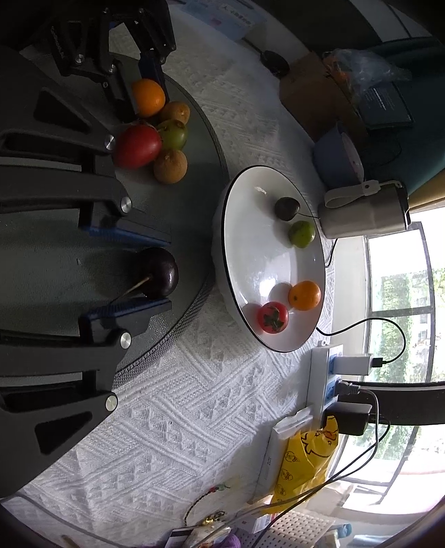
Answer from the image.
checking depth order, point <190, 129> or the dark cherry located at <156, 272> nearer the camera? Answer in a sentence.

Between the dark cherry located at <156, 272> and point <190, 129>, the nearer to the camera turns out to be the dark cherry located at <156, 272>.

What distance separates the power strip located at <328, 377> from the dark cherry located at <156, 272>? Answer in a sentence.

The vector from the power strip located at <328, 377> to the dark cherry located at <156, 272> has a length of 26.3 cm.

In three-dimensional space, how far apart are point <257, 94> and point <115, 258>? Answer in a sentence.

In the real scene, point <257, 94> and point <115, 258> are separated by 36.0 cm, point to point.

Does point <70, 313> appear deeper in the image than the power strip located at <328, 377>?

no

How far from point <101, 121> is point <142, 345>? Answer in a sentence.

The segment joining point <142, 345> and point <101, 121> has a length of 16.5 cm.

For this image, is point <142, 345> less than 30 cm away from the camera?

yes

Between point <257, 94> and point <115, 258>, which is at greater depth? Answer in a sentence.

Of point <257, 94> and point <115, 258>, the more distant from the viewpoint is point <257, 94>.

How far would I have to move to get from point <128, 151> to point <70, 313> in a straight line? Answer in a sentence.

The direct distance between point <128, 151> and point <70, 313> works out to 10.1 cm.

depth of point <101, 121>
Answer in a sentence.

Point <101, 121> appears at a camera distance of 11.0 cm.

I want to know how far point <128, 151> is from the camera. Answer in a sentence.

In this image, the depth of point <128, 151> is roughly 10.5 cm.

